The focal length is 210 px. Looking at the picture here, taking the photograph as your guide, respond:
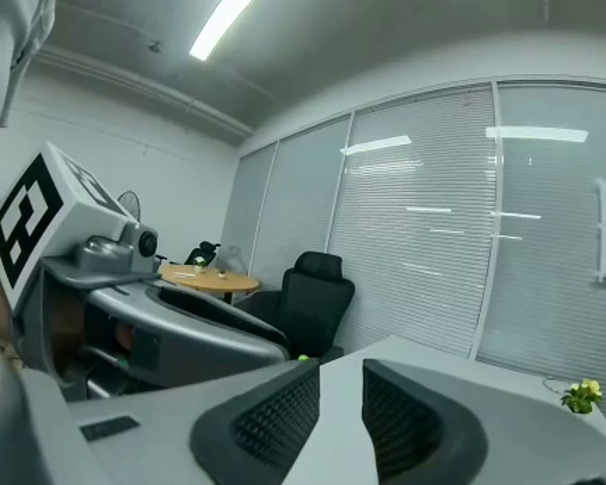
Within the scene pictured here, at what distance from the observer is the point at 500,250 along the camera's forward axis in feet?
2.400

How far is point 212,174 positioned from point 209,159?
8.32 inches

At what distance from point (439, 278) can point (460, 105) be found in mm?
1077

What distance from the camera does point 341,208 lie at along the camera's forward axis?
1.487 meters

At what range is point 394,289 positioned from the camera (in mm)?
1105

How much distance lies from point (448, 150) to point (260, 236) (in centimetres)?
180.6

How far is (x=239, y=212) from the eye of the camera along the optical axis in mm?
2634

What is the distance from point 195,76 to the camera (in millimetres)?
2419

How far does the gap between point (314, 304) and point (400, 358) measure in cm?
63.5

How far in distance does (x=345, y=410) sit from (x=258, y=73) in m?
3.510

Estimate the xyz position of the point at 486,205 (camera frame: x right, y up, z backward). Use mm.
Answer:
(899, 198, -805)

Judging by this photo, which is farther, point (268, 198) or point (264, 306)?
point (268, 198)

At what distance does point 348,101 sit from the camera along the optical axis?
1.621m

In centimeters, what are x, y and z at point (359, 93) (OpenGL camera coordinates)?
(43.2, 127.8, -154.3)

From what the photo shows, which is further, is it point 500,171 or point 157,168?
point 157,168

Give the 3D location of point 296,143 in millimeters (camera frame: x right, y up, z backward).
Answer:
(-85, 984, -2031)

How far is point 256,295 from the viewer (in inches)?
54.21

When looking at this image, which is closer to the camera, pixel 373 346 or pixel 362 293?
pixel 373 346

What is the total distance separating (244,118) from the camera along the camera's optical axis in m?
2.976

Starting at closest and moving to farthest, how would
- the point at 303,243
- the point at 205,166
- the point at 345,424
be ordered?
the point at 345,424 → the point at 303,243 → the point at 205,166

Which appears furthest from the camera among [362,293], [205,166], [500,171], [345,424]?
[205,166]

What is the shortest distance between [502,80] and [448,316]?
1.441 metres

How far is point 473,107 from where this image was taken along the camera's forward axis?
0.882m
